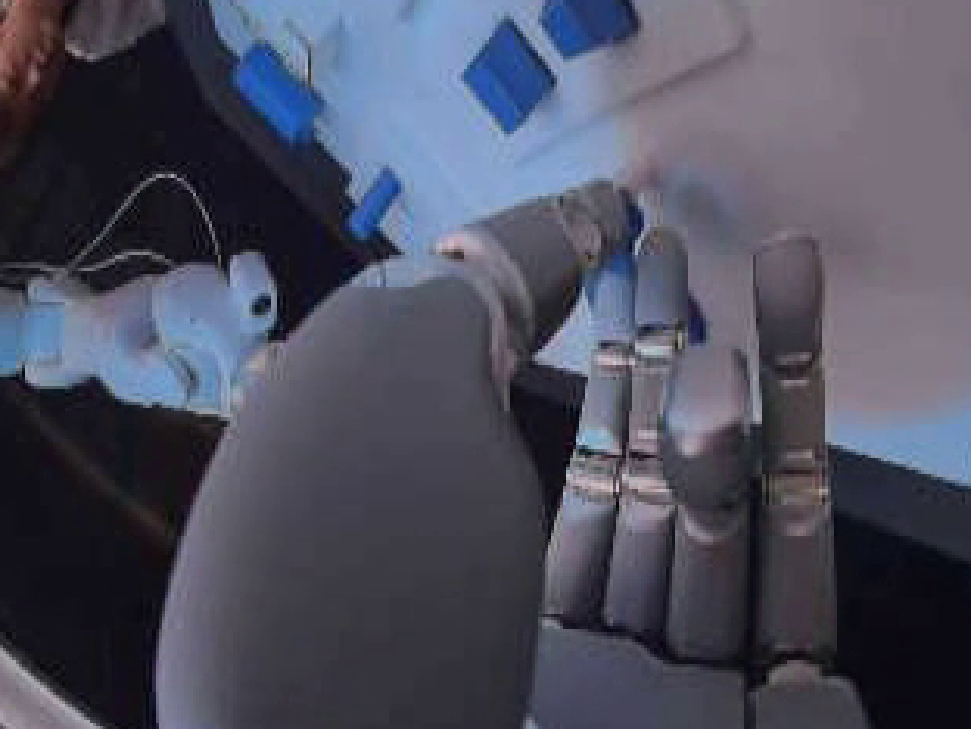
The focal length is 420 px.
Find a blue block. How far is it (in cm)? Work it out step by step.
Position in the image: (505, 76)
Edge pixels: (485, 48), (532, 106)
Size in the image = √((532 − 485)² + (106 − 48)²) = 75 px
True size ≈ 1.9 cm
Depth = focal length × true size ÷ size in the image = 420 × 1.9 ÷ 75 = 10.6 cm
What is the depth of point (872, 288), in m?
0.095
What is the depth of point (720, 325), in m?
0.159
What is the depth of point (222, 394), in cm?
33.3
